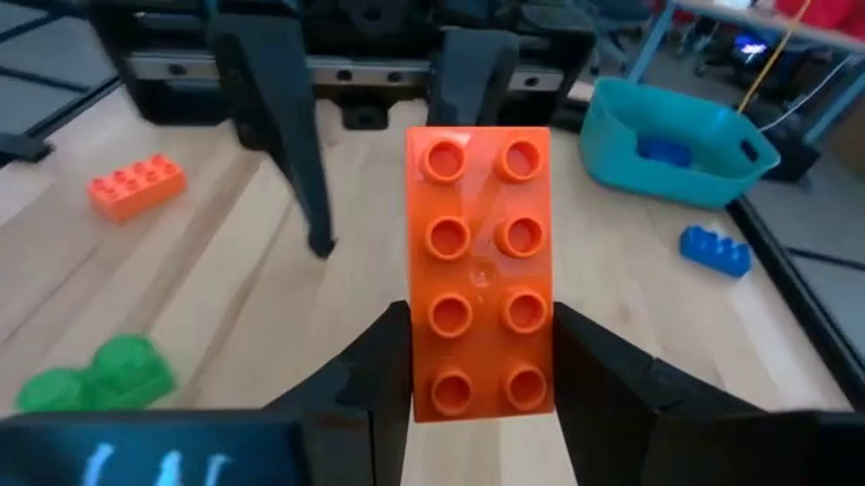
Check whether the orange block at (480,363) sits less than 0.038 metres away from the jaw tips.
yep
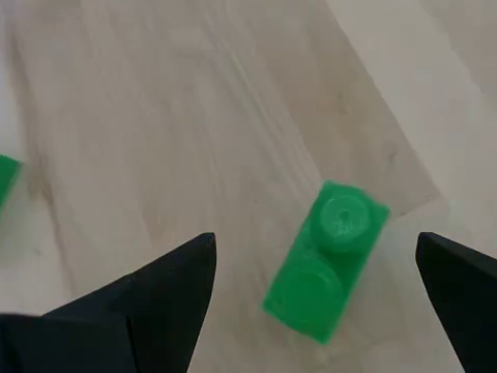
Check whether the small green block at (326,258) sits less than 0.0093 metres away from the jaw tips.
nope
